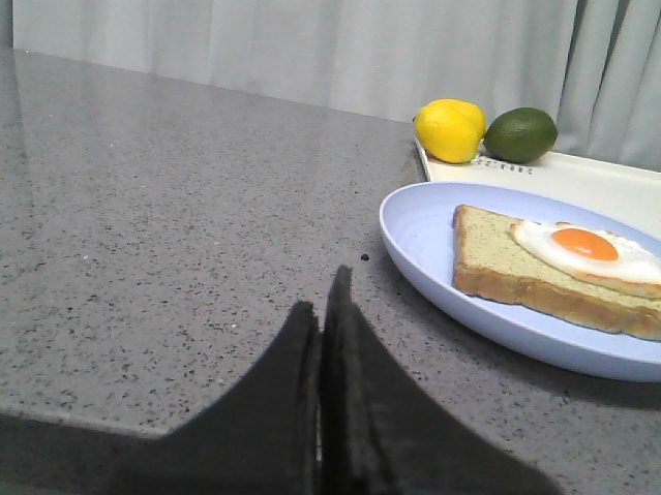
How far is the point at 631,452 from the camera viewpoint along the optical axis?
22.2cm

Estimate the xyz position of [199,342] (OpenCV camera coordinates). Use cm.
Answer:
(-6.1, 4.4, 23.8)

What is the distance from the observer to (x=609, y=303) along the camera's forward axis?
0.958 ft

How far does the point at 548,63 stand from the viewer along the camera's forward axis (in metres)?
0.71

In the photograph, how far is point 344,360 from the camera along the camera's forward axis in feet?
0.31

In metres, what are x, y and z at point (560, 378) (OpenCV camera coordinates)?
(0.116, 0.066, 0.261)

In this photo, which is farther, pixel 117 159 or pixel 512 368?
pixel 117 159

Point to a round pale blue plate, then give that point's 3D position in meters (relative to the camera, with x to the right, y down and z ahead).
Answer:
(432, 258), at (0.070, 0.008, 0.346)

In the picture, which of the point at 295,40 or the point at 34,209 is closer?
the point at 34,209

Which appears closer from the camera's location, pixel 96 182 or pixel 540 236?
pixel 540 236

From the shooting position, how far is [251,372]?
8.8cm

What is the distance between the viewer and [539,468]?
20.5 centimetres

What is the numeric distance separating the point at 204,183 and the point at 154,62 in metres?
0.43

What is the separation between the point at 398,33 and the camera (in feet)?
2.35

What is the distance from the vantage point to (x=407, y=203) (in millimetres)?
383

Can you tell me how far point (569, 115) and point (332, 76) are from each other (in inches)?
13.99

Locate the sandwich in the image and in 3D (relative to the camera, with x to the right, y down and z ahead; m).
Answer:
(559, 267), at (0.140, 0.012, 0.313)

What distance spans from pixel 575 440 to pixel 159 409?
0.17 metres

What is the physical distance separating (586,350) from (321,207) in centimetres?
23.0
